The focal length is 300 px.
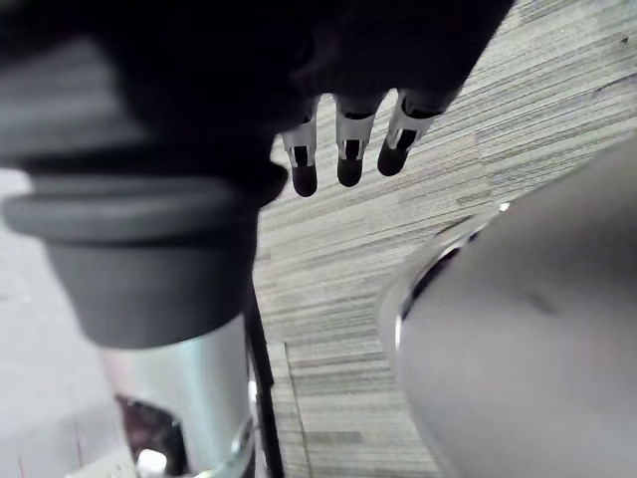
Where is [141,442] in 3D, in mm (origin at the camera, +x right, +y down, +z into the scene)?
(-40, 45, 71)

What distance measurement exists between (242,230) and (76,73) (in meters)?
0.035

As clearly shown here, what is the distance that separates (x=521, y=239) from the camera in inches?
5.00

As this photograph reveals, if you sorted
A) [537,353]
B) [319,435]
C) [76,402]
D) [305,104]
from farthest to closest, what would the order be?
[319,435] → [76,402] → [537,353] → [305,104]

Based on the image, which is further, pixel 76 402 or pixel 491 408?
pixel 76 402

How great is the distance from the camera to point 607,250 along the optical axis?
104mm

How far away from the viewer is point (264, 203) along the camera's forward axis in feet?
0.212

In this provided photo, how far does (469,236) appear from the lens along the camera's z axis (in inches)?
6.01

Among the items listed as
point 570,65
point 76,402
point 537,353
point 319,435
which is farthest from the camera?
point 319,435

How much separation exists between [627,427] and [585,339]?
1.02 inches

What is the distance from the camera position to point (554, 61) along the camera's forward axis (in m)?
0.534

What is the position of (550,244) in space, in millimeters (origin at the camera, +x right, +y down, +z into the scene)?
(94, -3, 117)

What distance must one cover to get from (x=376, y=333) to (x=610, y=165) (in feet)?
1.780

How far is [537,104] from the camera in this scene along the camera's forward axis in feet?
1.773

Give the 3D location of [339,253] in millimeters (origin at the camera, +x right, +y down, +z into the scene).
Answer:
(66, 5, 674)

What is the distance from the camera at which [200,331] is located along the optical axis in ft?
0.218

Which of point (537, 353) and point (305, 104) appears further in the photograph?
point (537, 353)

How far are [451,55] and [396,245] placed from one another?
0.570 metres

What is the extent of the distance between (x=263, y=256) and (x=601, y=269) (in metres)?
0.696

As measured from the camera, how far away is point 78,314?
0.062 meters

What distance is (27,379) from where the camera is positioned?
40.9 centimetres

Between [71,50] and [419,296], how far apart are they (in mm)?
153

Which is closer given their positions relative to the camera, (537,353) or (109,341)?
(109,341)
